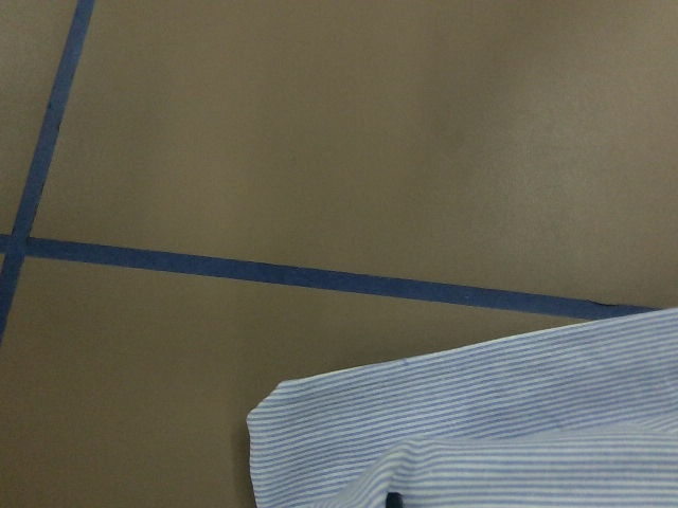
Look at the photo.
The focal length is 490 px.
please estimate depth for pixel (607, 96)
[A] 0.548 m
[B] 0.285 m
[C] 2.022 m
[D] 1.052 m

[B]

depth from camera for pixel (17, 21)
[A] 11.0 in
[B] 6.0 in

[A]

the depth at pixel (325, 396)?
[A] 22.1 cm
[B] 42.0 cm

[A]

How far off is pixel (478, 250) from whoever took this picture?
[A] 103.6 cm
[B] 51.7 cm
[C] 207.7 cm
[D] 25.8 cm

[D]

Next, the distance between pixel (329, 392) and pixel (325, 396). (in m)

0.003 m.

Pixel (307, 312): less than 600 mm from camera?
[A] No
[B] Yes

[B]

